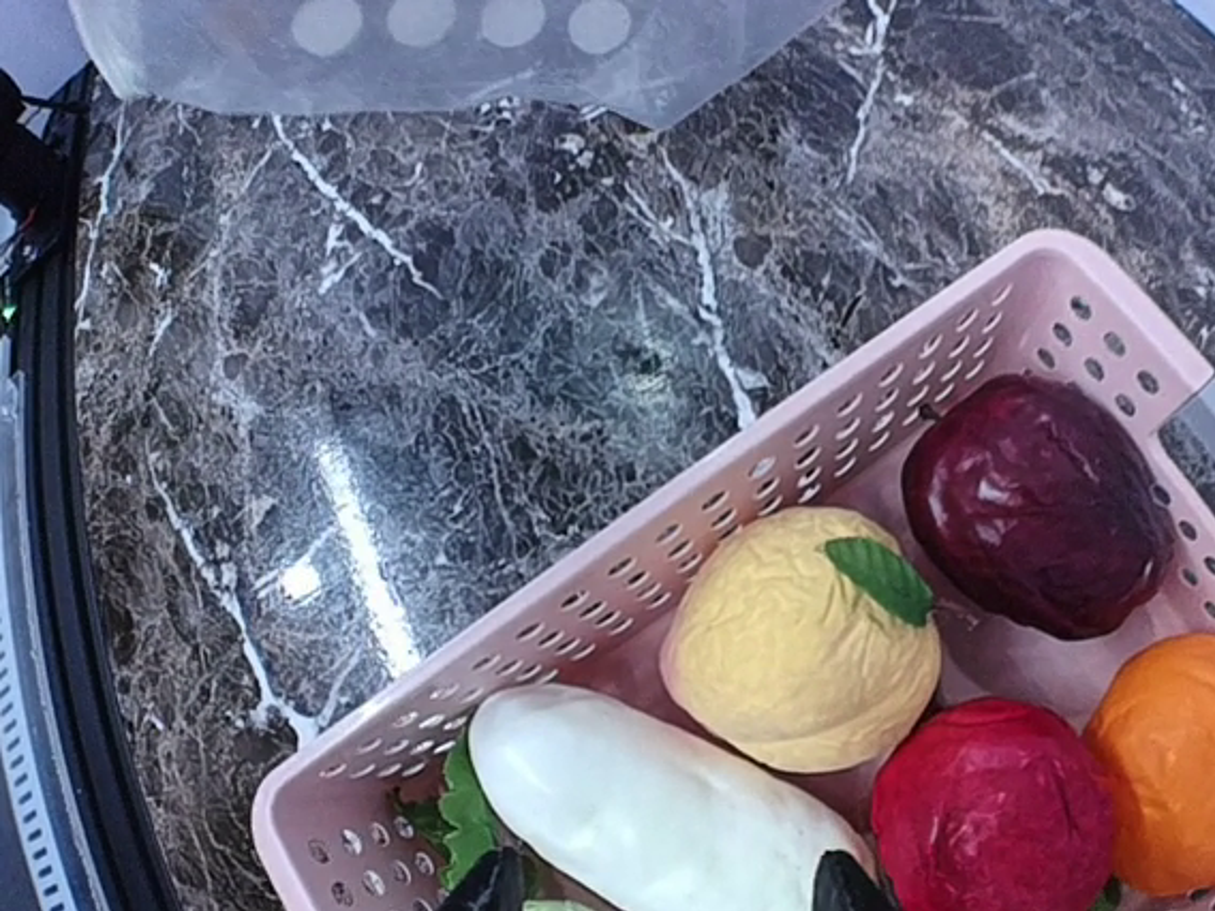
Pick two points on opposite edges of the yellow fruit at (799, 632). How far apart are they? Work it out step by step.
Physical span ~ 7.1 cm
Opposite edges: (704, 569), (921, 714)
Apparent span = sqrt((921 - 704)**2 + (714 - 569)**2) = 261 px
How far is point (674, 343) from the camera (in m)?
0.282
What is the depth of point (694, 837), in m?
0.184
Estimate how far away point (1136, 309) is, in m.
0.168
